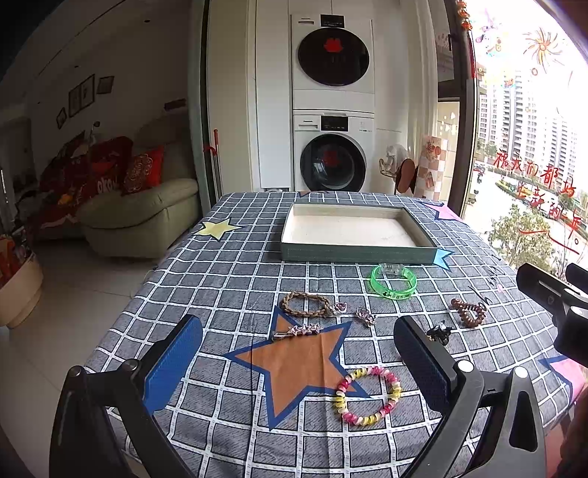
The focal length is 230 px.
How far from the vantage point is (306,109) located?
1.434 metres

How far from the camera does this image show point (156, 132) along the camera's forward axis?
158.5cm

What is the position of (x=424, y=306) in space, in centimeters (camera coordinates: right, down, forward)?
(19.1, 9.6, 28.5)

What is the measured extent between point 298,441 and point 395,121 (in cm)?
186.2

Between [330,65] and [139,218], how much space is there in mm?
1570

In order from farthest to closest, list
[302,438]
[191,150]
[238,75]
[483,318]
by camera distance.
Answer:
[191,150] → [238,75] → [483,318] → [302,438]

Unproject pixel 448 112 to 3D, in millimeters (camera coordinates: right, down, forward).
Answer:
(1095, -921, 1177)

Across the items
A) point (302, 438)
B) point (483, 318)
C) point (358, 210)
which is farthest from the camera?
point (358, 210)

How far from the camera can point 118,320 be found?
0.256 m

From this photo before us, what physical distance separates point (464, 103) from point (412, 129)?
0.512 meters

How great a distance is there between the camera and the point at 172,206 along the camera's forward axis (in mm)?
1185

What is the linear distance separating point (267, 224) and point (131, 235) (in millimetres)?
1102

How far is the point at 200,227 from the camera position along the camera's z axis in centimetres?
53.3

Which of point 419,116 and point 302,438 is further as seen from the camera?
point 419,116

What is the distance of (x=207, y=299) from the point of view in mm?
314

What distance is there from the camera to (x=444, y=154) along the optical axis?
3.465 ft

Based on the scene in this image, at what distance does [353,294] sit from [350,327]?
6.1cm

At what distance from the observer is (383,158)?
1563 mm

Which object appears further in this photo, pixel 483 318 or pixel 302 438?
pixel 483 318

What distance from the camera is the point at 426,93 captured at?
1125 mm

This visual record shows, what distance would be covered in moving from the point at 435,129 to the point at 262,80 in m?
1.248

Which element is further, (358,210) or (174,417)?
(358,210)

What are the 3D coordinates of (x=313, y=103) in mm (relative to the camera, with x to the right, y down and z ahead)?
(134, -952, 1410)
